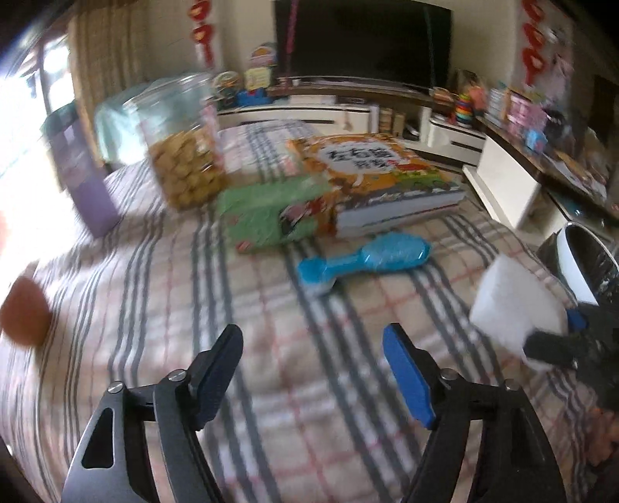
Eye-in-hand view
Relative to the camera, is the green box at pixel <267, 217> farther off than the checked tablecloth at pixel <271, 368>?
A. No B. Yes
B. Yes

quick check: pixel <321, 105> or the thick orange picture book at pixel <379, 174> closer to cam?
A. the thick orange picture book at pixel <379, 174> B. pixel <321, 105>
A. the thick orange picture book at pixel <379, 174>

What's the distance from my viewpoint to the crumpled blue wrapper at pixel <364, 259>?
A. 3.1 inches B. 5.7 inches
B. 5.7 inches

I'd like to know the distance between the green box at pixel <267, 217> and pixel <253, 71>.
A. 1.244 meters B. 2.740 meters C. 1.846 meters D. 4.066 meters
C. 1.846 meters

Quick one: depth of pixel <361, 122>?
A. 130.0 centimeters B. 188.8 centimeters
A. 130.0 centimeters

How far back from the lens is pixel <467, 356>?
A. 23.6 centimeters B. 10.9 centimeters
B. 10.9 centimeters

